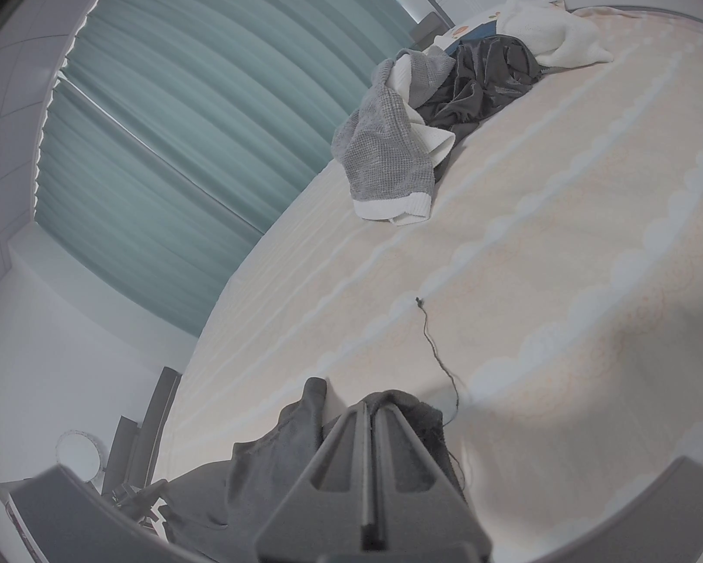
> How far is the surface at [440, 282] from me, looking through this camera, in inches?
Roughly 5.7 in.
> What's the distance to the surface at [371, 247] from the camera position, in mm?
Maybe 241 mm.
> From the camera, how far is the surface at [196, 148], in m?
That's 1.218 m.
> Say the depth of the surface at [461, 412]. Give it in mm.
I'd estimate 91 mm.
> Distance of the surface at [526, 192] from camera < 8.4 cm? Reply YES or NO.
NO
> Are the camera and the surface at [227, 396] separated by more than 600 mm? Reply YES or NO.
NO
